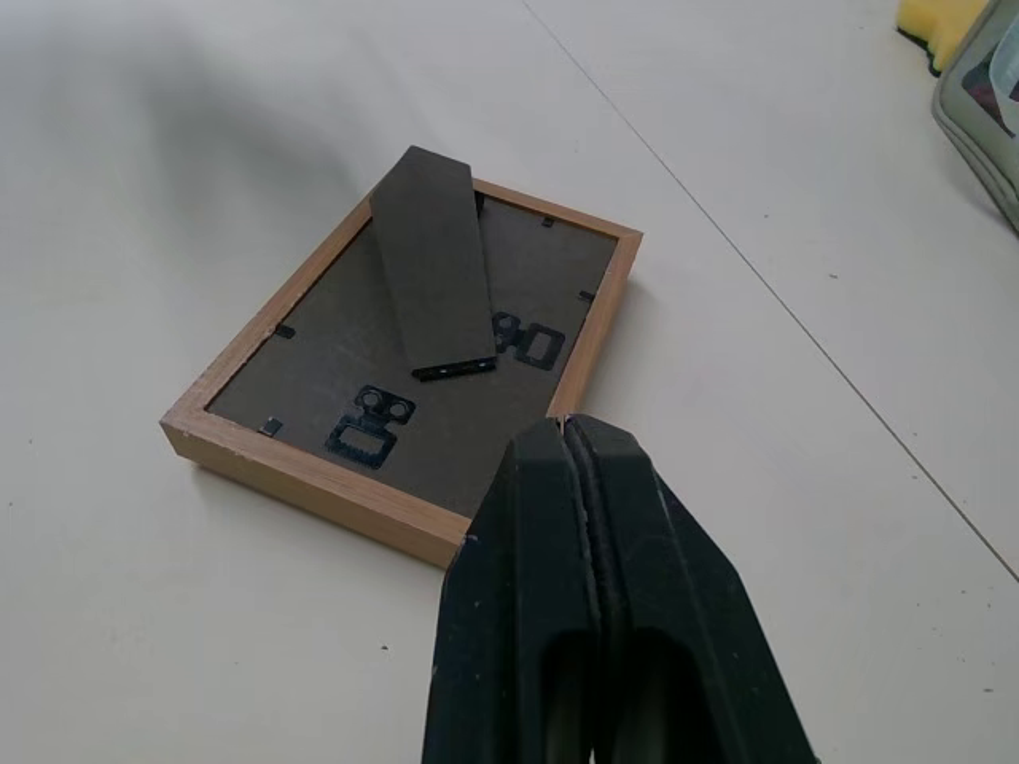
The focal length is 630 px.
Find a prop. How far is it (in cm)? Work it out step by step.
Location: (435, 265)
Opposite edges: (384, 271), (483, 254)
Size in pixels = √((483 − 384)² + (271 − 254)²) = 100 px
Real size ≈ 3.9 cm
Distance from the camera = focal length × real size / size in pixels = 630 × 3.9 / 100 = 24.6 cm
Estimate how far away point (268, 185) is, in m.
0.301
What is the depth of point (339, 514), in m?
0.191
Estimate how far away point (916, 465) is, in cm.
24.7
